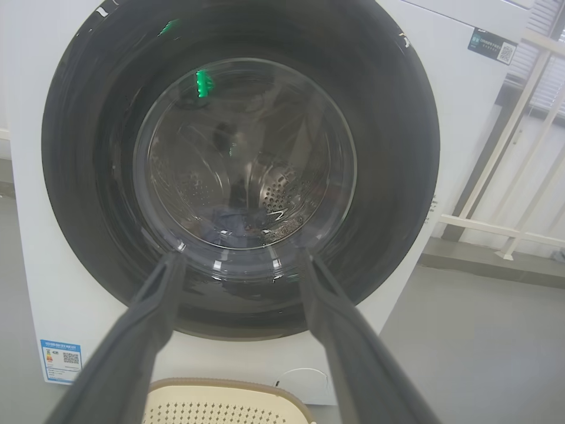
depth offset point column 507, row 177 relative to point column 537, row 75: 0.22 metres
point column 501, row 238 observed depth: 1.74 metres
depth to point column 351, row 90: 0.34 metres
distance from camera to point column 386, row 219: 0.41 metres
closer to viewer point column 399, row 344 vs point column 498, row 173: Point column 399, row 344
3D distance between point column 498, row 173 and point column 537, row 75: 0.46 metres
